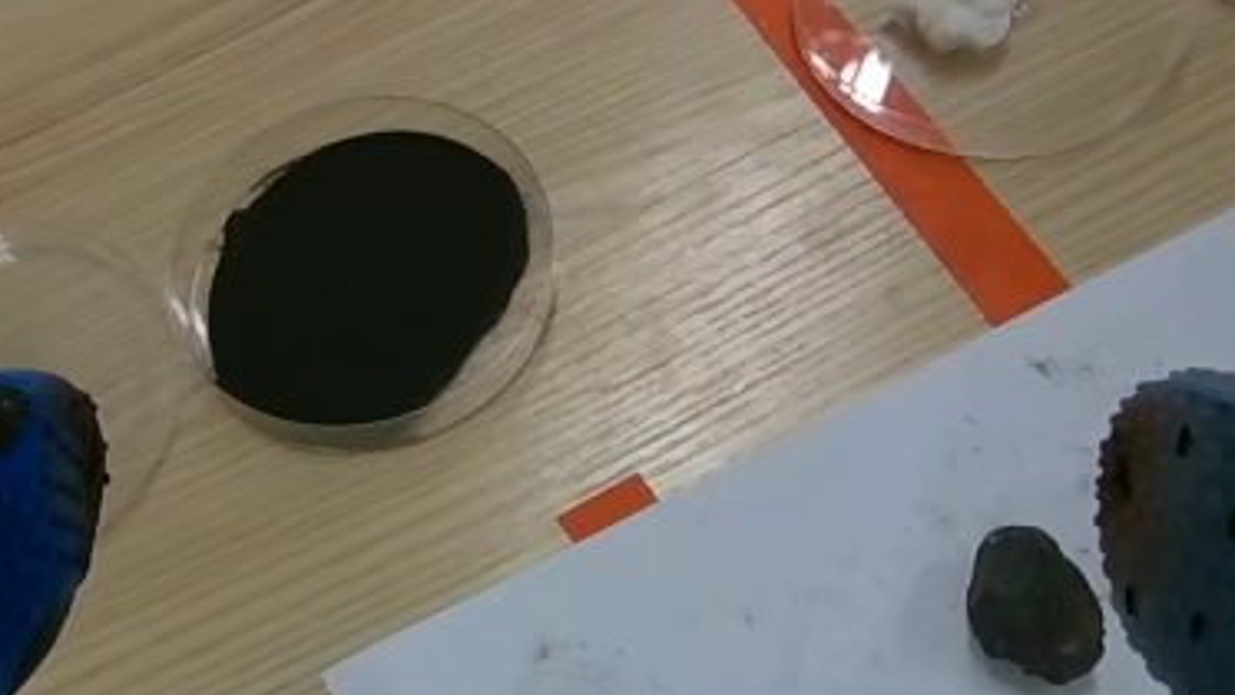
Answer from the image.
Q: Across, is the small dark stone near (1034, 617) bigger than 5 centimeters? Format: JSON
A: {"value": false}
